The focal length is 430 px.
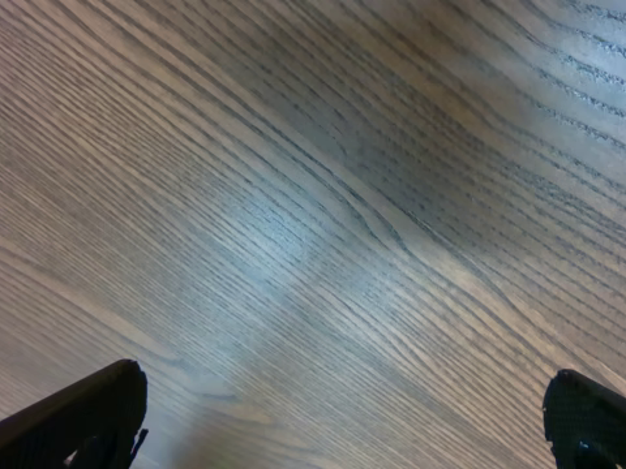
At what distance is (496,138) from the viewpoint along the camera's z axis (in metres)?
0.145

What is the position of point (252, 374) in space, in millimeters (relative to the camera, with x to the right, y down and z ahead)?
(-34, 80, 245)

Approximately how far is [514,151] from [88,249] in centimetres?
21.4

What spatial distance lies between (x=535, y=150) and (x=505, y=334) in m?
0.084

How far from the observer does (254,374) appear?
244 mm

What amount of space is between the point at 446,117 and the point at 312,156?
5.4 cm

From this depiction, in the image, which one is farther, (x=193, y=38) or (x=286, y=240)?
(x=286, y=240)

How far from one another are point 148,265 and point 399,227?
0.134m

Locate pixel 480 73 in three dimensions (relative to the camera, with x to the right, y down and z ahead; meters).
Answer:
(0.056, -0.054, 0.137)

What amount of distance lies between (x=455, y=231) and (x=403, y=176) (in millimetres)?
31

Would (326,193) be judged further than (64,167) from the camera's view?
No

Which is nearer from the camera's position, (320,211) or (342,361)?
(320,211)

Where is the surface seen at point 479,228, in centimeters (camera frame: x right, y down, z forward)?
(6.6, -0.2, 16.3)

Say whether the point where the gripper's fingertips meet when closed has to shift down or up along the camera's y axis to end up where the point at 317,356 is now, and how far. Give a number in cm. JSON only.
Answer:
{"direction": "down", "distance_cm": 3.0}

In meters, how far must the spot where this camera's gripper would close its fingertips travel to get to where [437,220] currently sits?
0.093

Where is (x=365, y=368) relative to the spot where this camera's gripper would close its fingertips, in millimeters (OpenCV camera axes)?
(20, 35, 121)

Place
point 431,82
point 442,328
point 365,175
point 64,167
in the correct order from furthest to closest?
1. point 64,167
2. point 442,328
3. point 365,175
4. point 431,82

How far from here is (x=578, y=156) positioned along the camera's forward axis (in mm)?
139

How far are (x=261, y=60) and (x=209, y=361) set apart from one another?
0.559 ft

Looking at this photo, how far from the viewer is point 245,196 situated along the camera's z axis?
0.188 metres

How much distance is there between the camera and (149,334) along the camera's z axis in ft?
0.833

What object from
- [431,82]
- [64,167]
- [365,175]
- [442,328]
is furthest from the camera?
[64,167]

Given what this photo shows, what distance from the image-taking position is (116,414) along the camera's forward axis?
3.47 inches

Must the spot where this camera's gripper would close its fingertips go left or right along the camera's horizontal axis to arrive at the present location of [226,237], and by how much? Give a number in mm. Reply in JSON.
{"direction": "left", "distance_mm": 47}

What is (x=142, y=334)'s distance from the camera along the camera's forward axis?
256 mm

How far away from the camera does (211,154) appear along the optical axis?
184 mm

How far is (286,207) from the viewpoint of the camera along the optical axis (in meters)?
0.185
